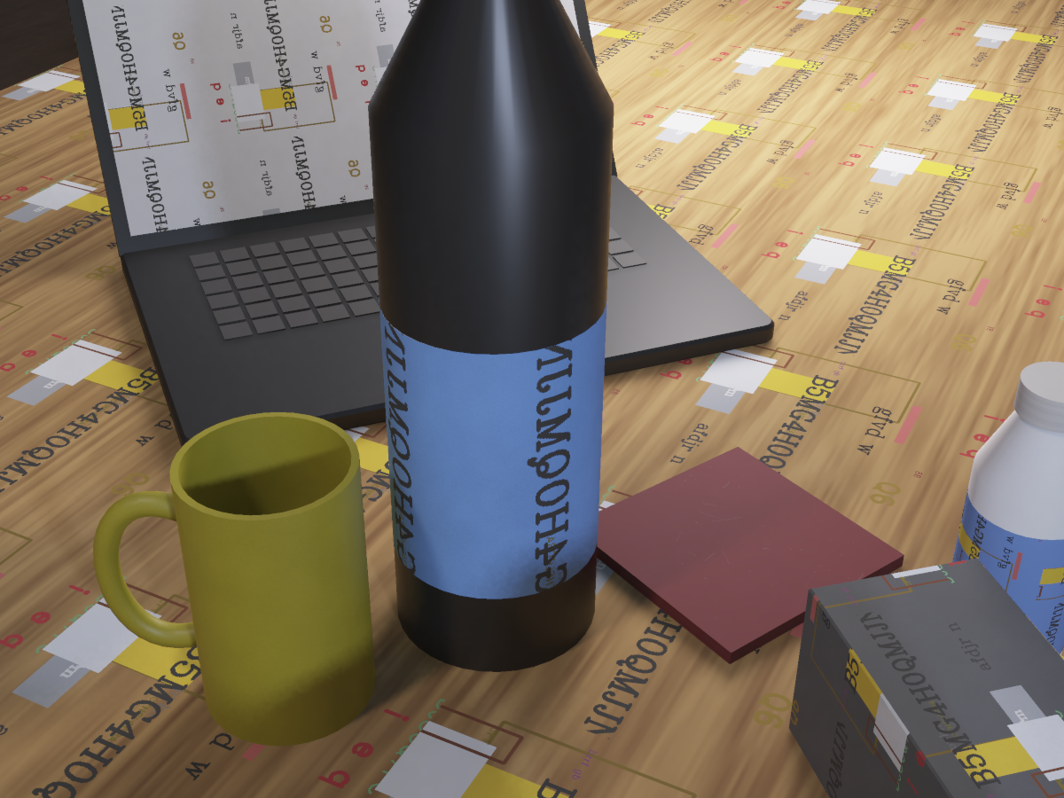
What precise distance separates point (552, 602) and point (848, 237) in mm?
455

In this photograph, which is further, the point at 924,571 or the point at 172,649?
the point at 172,649

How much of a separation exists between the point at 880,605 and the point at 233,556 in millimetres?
236

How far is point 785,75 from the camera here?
120.8 centimetres

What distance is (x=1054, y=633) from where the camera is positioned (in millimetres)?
574

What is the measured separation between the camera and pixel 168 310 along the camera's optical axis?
0.835 m

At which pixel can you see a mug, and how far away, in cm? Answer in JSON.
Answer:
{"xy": [262, 575], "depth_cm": 51.7}

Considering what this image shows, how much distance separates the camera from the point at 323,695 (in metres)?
0.556

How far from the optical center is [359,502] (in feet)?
1.763

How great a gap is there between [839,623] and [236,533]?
0.219 m

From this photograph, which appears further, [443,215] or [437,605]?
[437,605]

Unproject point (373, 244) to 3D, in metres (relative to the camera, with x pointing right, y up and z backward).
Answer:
(-0.101, 0.098, -0.909)

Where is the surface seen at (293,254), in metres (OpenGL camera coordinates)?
(-0.150, 0.091, -0.895)

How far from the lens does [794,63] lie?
123.4 cm

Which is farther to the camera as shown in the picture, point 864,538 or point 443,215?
point 864,538

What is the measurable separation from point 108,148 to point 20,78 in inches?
107.27

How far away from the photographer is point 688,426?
2.481 feet

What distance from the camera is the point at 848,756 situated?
0.520 metres
